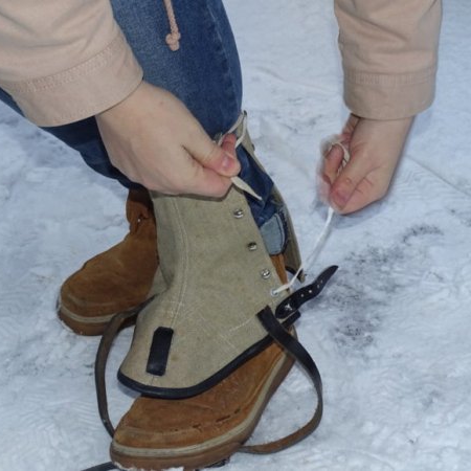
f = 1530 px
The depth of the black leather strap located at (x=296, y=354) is 4.7 feet.
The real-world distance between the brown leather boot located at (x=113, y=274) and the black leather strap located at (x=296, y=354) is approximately 0.8 feet.
